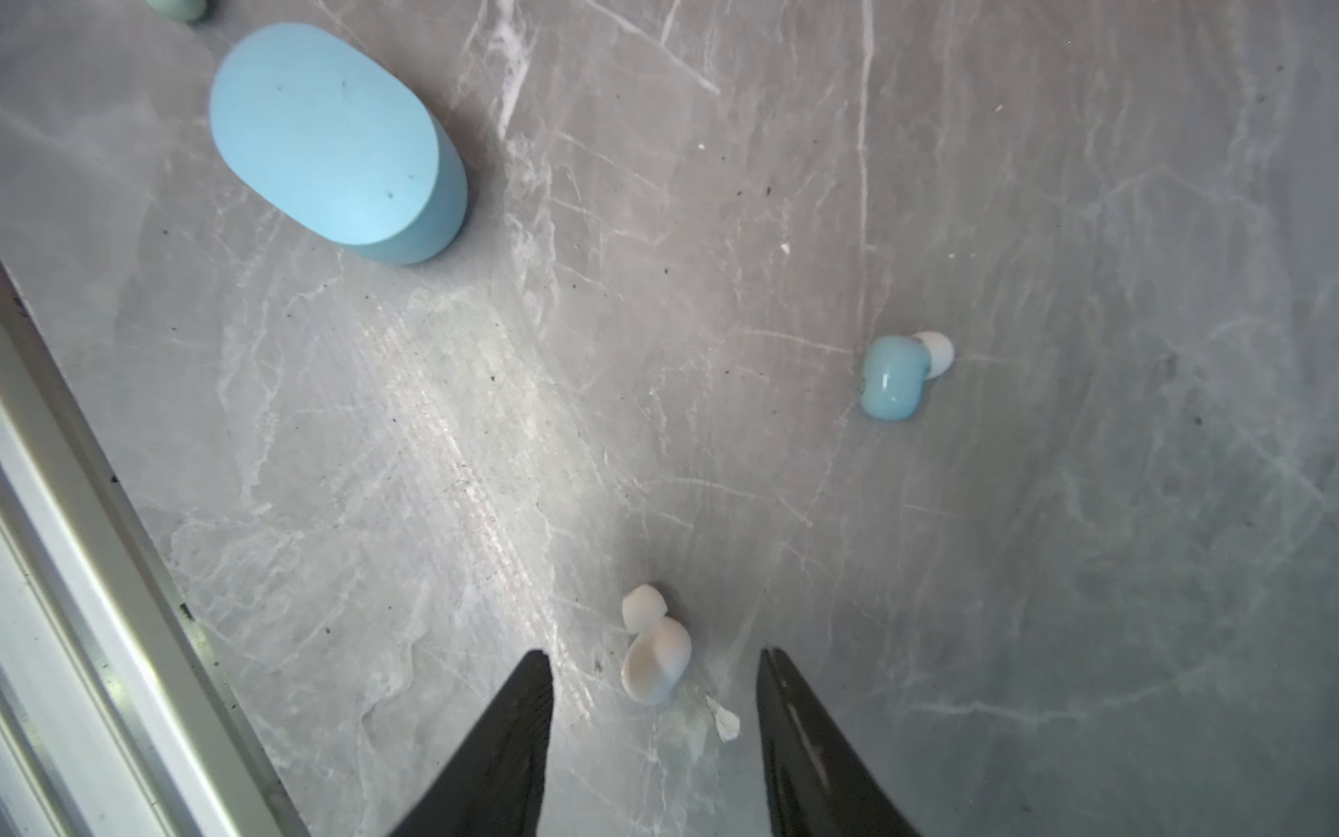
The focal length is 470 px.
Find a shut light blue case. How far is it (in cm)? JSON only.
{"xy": [333, 138], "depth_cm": 11.0}
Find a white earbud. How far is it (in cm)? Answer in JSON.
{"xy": [656, 658], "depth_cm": 12.4}
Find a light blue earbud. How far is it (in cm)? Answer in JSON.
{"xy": [895, 376], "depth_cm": 11.9}
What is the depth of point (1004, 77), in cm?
13.2
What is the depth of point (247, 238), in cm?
13.7
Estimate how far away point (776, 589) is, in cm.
13.4
